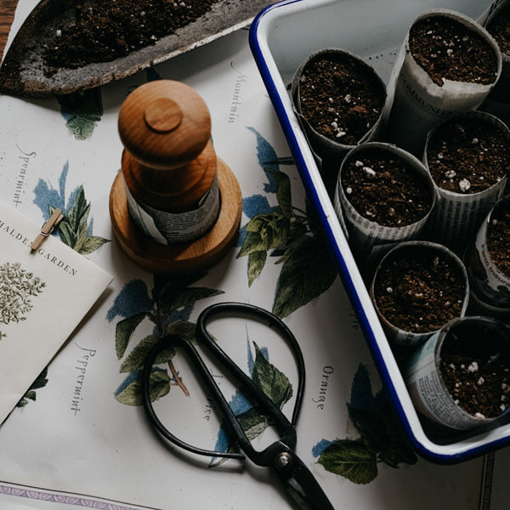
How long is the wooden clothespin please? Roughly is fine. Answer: 31 mm
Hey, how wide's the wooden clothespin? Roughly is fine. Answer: 7 mm
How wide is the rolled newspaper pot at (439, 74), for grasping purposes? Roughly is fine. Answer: 54 mm
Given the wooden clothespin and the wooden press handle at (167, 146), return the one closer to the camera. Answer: the wooden press handle
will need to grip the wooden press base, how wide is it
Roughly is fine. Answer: 74 mm
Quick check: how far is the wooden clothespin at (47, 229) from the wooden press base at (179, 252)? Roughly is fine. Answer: 90 mm
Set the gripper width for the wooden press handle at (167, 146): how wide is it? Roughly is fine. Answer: 42 mm
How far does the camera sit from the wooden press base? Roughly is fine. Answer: 520 mm
